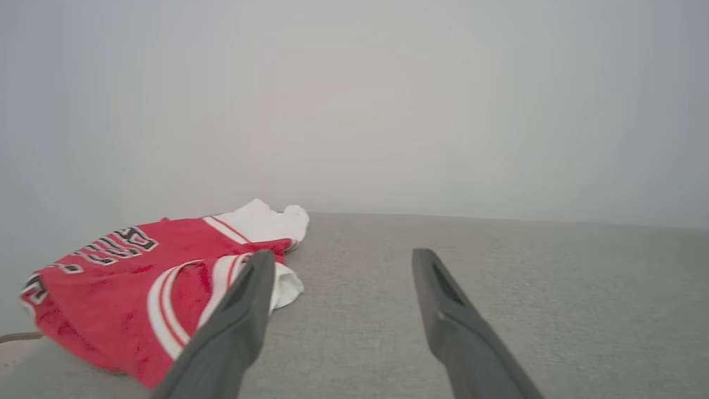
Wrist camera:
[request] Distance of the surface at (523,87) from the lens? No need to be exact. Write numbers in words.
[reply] Fifty-six centimetres.
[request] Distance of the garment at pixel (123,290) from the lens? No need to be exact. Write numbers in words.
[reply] Twenty-seven centimetres.
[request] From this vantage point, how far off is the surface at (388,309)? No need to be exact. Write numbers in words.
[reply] Thirty-one centimetres.
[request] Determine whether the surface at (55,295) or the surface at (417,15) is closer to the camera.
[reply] The surface at (55,295).
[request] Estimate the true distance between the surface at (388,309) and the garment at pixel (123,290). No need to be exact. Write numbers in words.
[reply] Twenty-two centimetres.
